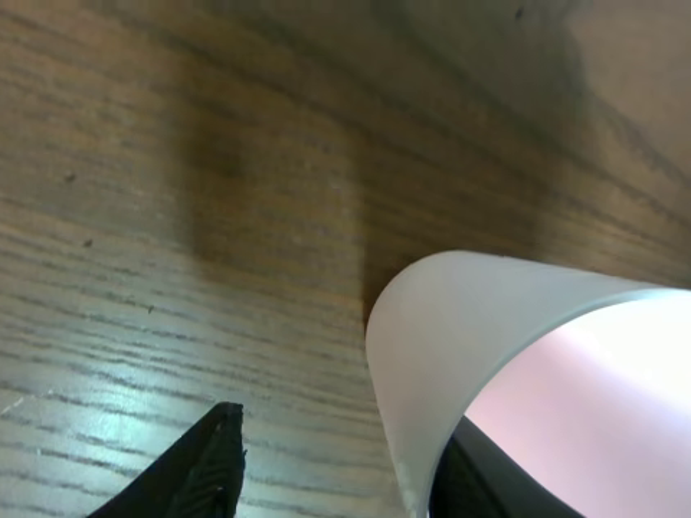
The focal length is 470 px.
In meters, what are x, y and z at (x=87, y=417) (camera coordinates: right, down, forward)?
(-0.082, 0.051, 0.143)

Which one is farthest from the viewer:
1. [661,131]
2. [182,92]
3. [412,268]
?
[661,131]

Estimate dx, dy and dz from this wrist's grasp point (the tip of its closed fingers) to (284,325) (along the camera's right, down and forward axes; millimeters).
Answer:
(-15, -12, 59)

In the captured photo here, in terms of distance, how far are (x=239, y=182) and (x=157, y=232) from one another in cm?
2.9

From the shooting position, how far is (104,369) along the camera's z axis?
0.142 metres

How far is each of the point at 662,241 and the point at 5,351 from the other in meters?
0.233

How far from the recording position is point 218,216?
143 mm

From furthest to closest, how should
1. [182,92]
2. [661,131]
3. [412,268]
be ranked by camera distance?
[661,131] → [412,268] → [182,92]

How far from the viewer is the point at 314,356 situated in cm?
15.9

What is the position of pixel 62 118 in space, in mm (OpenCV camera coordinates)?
(-80, -40, 127)

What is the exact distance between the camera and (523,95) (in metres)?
0.161

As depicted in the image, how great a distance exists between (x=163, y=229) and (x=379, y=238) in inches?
2.71

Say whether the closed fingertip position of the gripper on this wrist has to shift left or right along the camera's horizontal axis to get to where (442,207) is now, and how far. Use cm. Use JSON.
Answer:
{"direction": "right", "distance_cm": 3.8}

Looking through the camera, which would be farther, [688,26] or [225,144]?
[688,26]

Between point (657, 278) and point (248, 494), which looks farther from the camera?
point (657, 278)

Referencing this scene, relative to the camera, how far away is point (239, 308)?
150 millimetres

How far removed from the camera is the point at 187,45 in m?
0.132

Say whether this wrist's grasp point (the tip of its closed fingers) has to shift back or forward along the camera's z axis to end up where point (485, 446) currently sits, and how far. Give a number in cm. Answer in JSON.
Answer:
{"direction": "back", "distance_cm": 2.2}

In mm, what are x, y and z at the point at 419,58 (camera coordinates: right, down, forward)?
(23, -64, 150)

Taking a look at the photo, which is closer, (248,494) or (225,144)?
(225,144)

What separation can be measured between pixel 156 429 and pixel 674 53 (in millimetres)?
223

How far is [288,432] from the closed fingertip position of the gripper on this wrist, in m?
0.073

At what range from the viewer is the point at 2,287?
0.131 metres

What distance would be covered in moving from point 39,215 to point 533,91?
6.37 inches

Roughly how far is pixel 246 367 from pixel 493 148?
0.365 feet

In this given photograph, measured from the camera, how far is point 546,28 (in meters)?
0.158

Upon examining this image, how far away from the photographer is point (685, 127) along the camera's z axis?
179 millimetres
